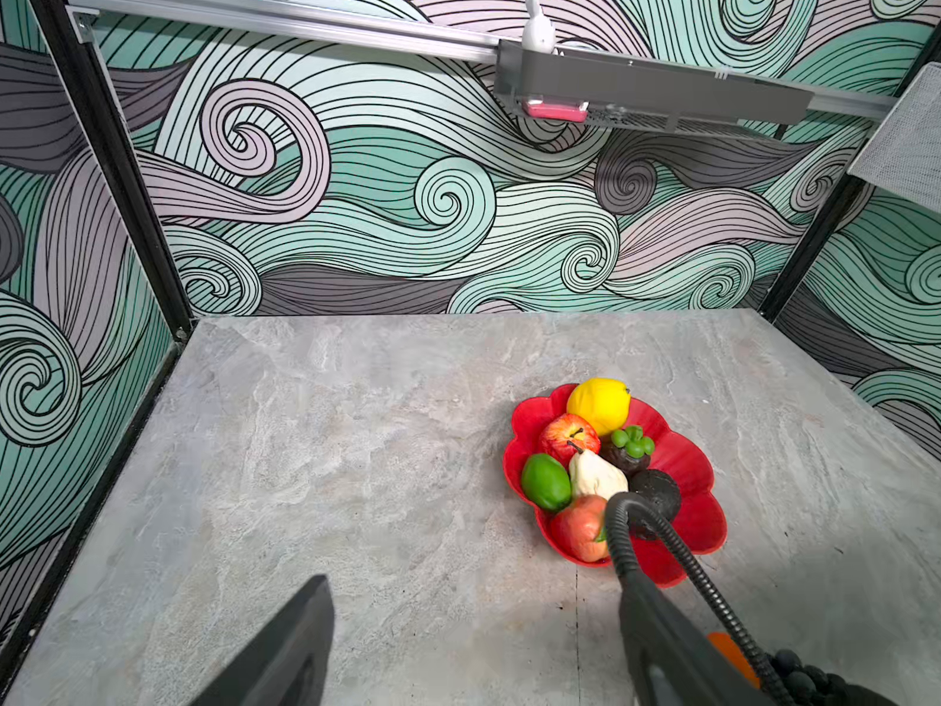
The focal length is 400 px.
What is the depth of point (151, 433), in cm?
48.2
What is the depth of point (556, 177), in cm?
67.6
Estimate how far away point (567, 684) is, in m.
0.348
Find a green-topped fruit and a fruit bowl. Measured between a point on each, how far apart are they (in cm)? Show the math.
Green-topped fruit: pixel (628, 450), depth: about 47.7 cm
Fruit bowl: pixel (680, 458), depth: about 50.6 cm
Gap in the image plane: about 7.8 cm
Depth gap = 50.6 - 47.7 = 2.9 cm
Distance = sqrt(gap in the image plane^2 + depth gap^2) = sqrt(7.8^2 + 2.9^2) = 8.3 cm
